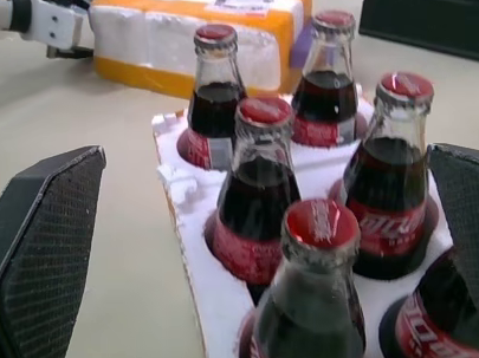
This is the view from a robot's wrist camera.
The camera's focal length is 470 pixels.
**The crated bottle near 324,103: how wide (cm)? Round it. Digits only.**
4

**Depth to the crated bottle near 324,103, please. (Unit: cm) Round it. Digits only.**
33

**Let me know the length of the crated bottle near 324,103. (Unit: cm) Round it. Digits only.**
10

